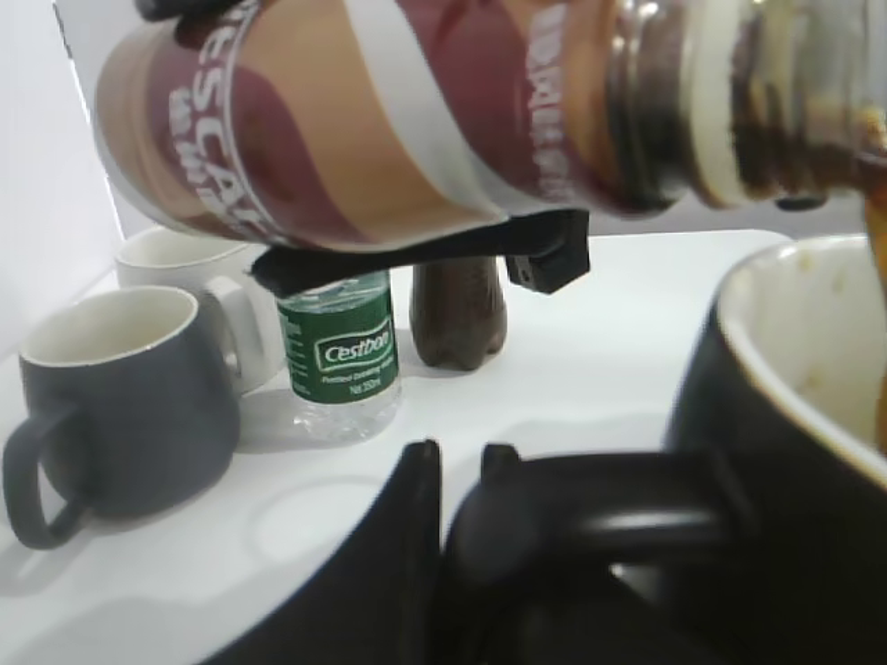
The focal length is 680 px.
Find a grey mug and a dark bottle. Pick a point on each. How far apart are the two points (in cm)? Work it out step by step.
Grey mug: pixel (130, 430), depth ~ 29.2 cm
Dark bottle: pixel (458, 308), depth ~ 39.8 cm
Offset across the image ~ 15.1 cm
Depth offset = 39.8 - 29.2 = 10.6 cm
Straight-line distance = sqrt(offset across the image**2 + depth offset**2) = sqrt(15.1**2 + 10.6**2) = 18.4 cm
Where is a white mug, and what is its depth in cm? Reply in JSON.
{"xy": [208, 266], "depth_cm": 37.1}
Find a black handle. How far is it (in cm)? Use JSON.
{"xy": [57, 421], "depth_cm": 27.4}
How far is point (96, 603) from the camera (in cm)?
27.6
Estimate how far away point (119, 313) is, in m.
0.345
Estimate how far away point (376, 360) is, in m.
0.345
